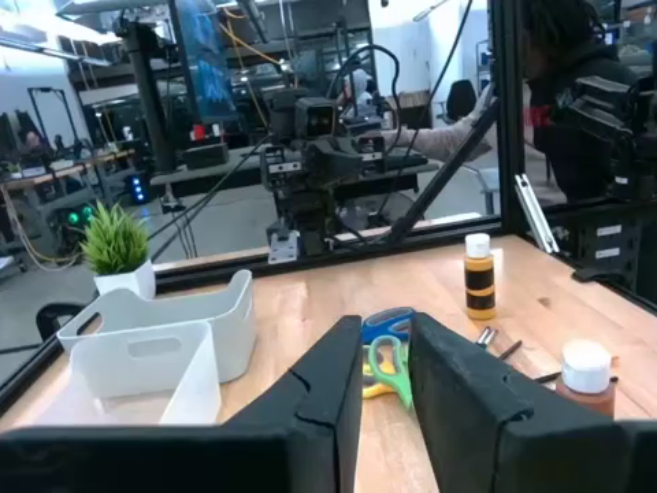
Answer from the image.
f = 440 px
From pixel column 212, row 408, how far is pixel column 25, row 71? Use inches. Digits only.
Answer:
180.1
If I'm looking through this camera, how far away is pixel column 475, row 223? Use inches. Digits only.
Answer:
31.9
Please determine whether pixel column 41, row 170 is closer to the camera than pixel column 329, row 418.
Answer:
no
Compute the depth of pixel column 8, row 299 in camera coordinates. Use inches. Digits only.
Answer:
130.3
